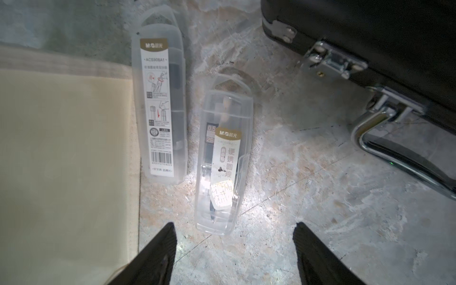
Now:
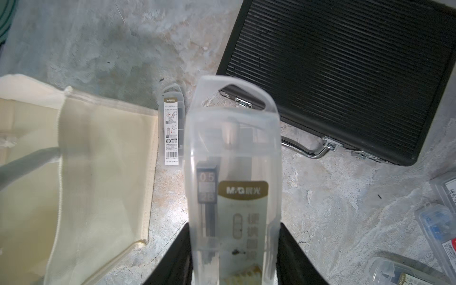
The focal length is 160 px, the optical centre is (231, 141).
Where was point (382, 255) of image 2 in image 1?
out of view
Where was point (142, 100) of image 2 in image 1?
[105, 45]
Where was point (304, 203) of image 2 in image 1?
[402, 263]
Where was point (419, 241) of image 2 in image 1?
out of view
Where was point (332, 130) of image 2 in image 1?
out of view
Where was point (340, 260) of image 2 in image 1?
out of view
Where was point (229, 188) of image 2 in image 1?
moved
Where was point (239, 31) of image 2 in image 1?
out of view
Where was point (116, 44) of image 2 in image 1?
out of view
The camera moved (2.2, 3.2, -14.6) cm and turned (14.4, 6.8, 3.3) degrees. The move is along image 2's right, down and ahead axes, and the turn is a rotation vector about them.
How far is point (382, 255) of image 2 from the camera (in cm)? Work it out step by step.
Same point in image 1: out of view, so can't triangulate
Depth by eye ≈ 27.6 cm
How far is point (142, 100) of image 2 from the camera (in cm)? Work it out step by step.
Same point in image 1: (105, 45)
Lens distortion: small, but non-square pixels can throw off triangulation
Depth by eye ≈ 30.2 cm
